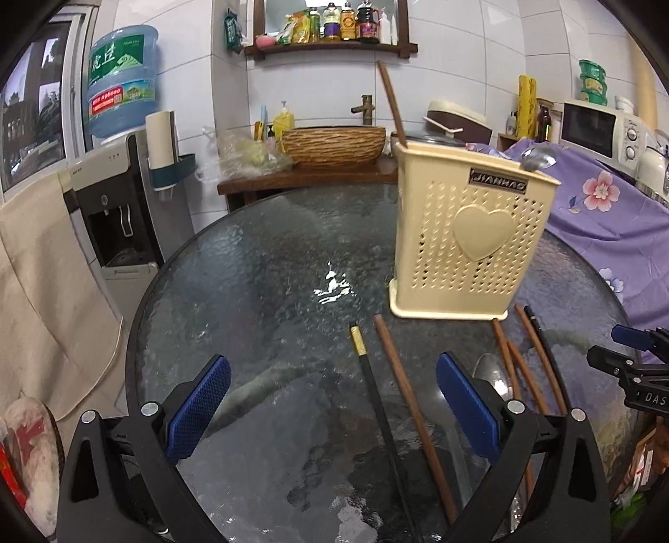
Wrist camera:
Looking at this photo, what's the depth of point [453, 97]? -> From where the picture was taken, point [453, 97] is about 92.6 centimetres away.
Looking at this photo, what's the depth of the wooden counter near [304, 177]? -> From where the picture was taken, the wooden counter near [304, 177] is about 75.2 centimetres away.
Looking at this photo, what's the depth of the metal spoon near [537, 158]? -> From where the picture was taken, the metal spoon near [537, 158] is about 17.1 centimetres away.
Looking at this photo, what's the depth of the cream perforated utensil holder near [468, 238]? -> From where the picture was taken, the cream perforated utensil holder near [468, 238] is about 18.4 centimetres away.
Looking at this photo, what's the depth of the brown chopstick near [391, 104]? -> From where the picture was taken, the brown chopstick near [391, 104] is about 18.6 centimetres away.
